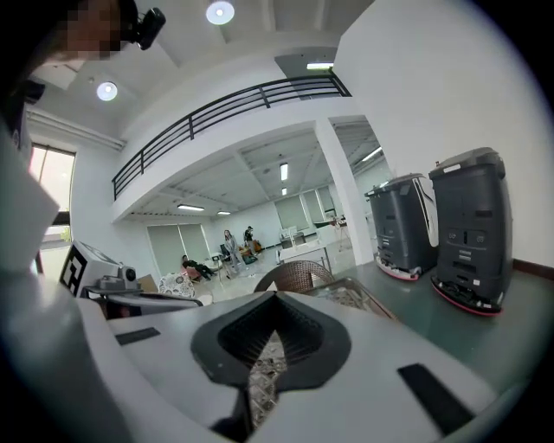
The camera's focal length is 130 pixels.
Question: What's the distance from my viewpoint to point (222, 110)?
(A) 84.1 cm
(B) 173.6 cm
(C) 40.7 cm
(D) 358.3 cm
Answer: B

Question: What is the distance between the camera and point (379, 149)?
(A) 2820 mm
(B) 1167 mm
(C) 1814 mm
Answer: A

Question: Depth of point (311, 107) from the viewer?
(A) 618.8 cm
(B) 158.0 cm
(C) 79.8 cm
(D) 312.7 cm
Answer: B

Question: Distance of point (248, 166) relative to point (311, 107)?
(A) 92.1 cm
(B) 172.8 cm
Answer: B

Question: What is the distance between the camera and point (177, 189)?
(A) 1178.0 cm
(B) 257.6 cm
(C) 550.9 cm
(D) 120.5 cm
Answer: B

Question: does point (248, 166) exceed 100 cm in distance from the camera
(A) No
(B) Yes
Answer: B

